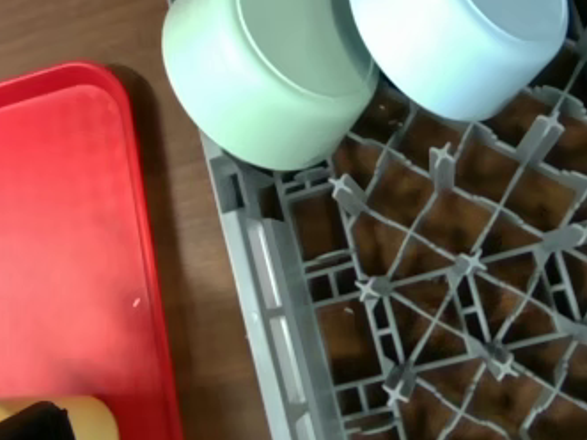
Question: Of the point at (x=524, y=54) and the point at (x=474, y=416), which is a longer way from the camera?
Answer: point at (x=474, y=416)

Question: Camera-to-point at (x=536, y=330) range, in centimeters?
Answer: 32.8

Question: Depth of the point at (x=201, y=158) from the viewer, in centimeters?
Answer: 40.8

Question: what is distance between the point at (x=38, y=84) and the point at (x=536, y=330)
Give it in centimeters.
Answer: 38.5

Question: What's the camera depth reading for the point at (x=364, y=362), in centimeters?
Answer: 36.0

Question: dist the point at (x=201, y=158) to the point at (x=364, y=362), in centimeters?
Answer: 17.8

